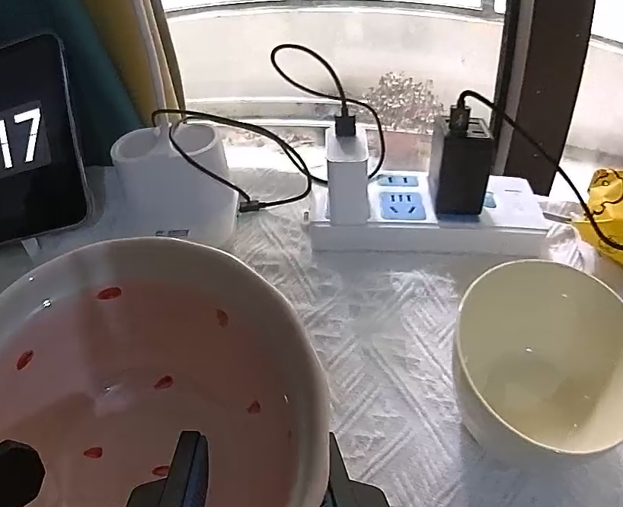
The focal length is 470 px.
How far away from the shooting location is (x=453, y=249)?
1.131 feet

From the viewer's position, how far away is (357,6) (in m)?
1.637

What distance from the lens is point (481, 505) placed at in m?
0.216

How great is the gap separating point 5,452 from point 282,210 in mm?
317

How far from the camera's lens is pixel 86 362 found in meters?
0.143

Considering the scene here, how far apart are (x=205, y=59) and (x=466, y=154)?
66.94 inches

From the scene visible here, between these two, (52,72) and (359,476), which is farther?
(52,72)

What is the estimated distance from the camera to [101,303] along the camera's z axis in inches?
5.54

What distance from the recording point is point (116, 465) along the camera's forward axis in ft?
0.446

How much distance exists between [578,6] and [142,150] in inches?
16.15

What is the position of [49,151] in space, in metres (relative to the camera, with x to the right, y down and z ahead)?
(-0.216, -0.094, 0.346)

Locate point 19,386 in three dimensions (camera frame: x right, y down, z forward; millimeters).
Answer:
(-95, 41, 127)

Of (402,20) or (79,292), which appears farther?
(402,20)

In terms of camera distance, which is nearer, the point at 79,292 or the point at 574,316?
the point at 79,292

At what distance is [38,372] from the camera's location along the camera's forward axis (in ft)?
0.435

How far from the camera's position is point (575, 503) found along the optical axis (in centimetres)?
20.9

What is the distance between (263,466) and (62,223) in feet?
1.067
